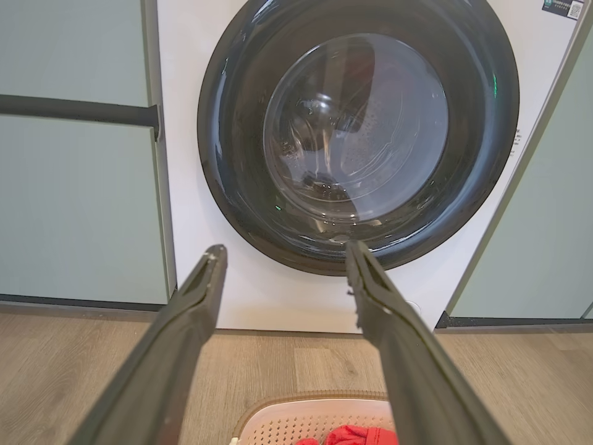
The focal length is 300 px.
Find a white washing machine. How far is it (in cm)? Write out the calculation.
Location: (354, 105)
Endpoints: (167, 166), (516, 166)
Size in the image = 516 - 167 = 349 px
Actual size ≈ 59.4 cm
Depth = focal length × actual size / size in the image = 300 × 59.4 / 349 = 51.1 cm
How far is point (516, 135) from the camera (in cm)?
49.7
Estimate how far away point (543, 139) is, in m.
0.524
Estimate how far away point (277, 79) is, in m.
0.429
